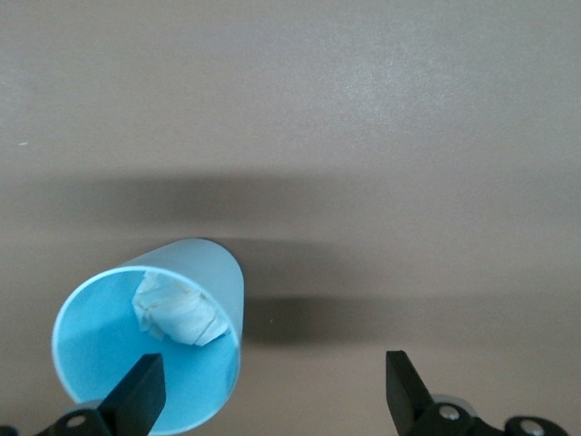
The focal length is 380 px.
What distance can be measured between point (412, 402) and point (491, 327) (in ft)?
0.48

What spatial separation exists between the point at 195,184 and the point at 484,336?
0.650ft

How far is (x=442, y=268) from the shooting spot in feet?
0.73

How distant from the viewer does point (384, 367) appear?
23.7 centimetres

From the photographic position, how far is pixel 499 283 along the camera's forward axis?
222 millimetres

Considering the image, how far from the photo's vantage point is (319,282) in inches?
8.87

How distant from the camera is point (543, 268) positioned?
21.9cm

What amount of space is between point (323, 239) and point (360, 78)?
0.09 meters

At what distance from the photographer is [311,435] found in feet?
0.82

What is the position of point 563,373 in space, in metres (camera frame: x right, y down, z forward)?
(0.175, 0.100, 0.234)

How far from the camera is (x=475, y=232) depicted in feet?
0.71

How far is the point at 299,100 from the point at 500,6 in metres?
0.11

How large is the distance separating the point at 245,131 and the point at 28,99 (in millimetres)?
119

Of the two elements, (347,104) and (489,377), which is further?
(489,377)

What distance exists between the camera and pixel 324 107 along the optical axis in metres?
0.20

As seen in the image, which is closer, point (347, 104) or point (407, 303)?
point (347, 104)

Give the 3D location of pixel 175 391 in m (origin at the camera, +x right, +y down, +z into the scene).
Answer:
(-0.055, 0.083, 0.181)

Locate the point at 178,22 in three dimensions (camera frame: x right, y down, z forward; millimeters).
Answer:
(-58, -101, 197)

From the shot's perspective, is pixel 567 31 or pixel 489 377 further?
pixel 489 377

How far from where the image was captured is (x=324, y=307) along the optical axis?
22.9 centimetres

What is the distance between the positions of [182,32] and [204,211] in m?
0.10
